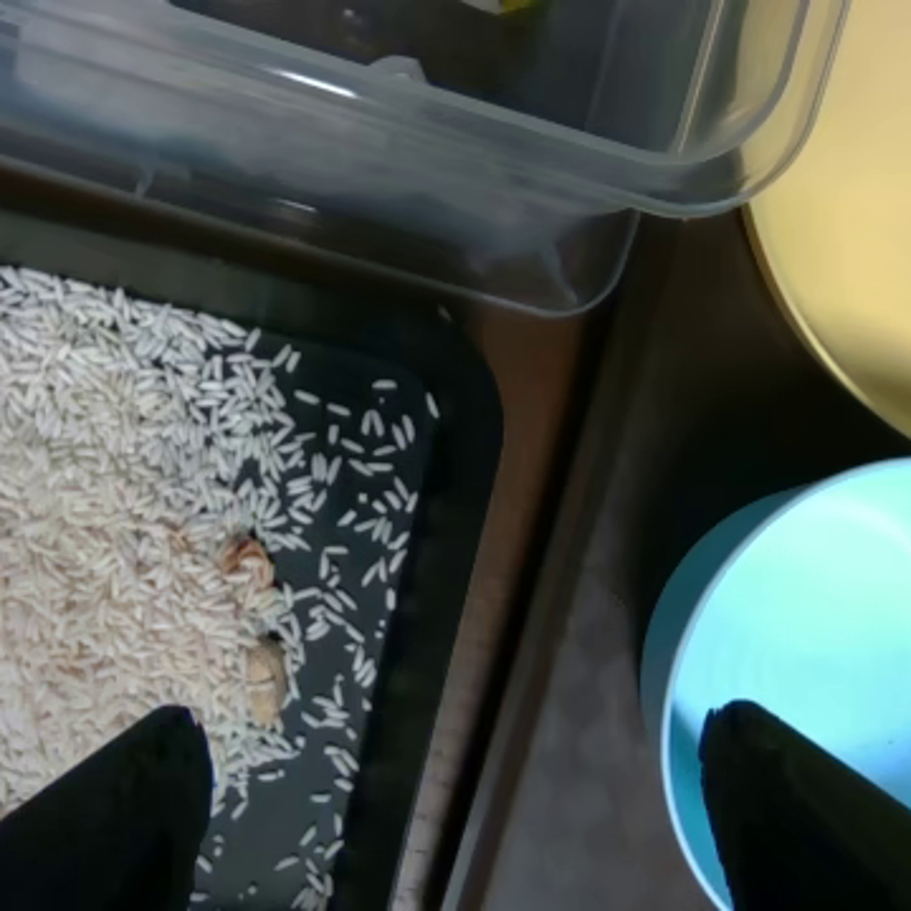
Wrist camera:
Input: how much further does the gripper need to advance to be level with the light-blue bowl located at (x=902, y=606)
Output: 11.5 cm
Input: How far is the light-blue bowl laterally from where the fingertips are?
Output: right by 12.6 cm
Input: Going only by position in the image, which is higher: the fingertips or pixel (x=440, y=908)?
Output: the fingertips
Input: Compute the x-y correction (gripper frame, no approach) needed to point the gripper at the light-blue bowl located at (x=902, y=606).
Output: right by 12.6 cm, then down by 6.5 cm
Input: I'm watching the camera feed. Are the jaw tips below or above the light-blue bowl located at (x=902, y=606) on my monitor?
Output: below
